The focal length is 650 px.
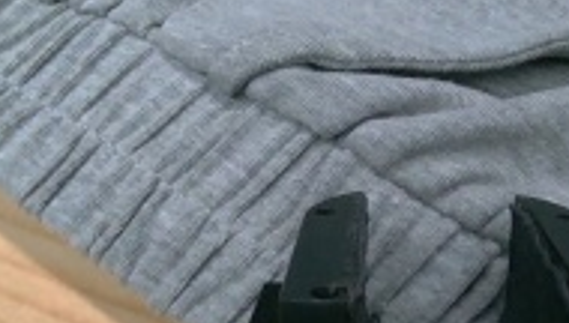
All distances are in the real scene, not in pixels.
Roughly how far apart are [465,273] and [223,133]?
0.171 feet

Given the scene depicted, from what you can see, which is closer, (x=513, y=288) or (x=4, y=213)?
(x=513, y=288)

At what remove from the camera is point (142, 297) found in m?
0.107

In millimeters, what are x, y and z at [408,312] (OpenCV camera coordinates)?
(19, 22, 94)

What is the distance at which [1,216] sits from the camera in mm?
132

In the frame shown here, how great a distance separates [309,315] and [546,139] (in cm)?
6.4

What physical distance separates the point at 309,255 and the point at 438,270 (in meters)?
0.026

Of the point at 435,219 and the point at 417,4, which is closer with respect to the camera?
the point at 435,219

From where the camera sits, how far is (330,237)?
8.6 centimetres

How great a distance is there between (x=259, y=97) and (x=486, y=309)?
0.197 ft

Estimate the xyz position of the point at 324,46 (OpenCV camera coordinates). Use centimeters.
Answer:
(0.9, -2.3, 13.3)

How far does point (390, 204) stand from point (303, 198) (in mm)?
15

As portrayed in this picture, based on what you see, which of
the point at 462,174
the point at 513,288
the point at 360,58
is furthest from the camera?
the point at 360,58

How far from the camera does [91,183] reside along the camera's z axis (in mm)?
119

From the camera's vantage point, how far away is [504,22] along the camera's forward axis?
0.136 metres

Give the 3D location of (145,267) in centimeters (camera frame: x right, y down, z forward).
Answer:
(-2.1, 1.7, 10.6)

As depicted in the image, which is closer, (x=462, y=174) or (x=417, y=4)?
(x=462, y=174)

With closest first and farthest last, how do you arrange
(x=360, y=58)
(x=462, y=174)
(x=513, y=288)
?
1. (x=513, y=288)
2. (x=462, y=174)
3. (x=360, y=58)

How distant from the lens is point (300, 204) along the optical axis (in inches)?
4.35

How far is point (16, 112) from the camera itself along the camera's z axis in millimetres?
134

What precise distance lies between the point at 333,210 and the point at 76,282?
0.180 feet

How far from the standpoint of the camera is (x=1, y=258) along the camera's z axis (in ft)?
0.432

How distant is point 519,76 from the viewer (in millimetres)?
128
